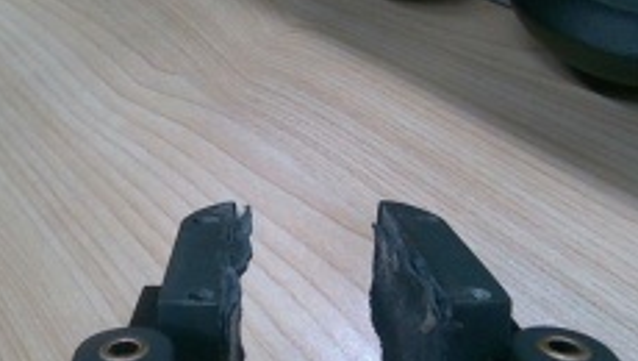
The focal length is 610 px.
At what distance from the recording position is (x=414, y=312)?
3.36 inches

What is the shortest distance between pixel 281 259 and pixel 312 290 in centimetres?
1.4

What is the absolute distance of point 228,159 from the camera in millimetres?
208

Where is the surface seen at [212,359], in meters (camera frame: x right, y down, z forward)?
(-0.013, 0.022, 0.073)

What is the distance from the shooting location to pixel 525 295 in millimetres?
159

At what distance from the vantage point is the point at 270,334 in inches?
6.46

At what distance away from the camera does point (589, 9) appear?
169 millimetres

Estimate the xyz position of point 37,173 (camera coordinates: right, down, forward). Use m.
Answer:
(-0.108, -0.003, 0.223)

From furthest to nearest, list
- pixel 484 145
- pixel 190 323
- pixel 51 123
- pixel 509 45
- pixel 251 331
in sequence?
1. pixel 51 123
2. pixel 509 45
3. pixel 484 145
4. pixel 251 331
5. pixel 190 323

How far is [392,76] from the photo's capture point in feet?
0.71

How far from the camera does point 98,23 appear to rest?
0.907 feet

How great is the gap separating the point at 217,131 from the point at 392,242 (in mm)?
134

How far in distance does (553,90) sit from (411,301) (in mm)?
137

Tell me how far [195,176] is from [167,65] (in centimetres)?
6.4

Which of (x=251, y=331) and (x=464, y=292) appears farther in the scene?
(x=251, y=331)

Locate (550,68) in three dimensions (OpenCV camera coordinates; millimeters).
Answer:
(74, -36, 206)

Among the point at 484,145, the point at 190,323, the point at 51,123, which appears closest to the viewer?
the point at 190,323

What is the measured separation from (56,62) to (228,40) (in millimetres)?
82

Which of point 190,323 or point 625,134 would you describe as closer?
point 190,323

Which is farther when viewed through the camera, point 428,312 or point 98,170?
point 98,170

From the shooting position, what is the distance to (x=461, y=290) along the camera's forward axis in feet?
0.25

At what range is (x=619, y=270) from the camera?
0.16 metres

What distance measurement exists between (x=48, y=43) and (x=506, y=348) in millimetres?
264
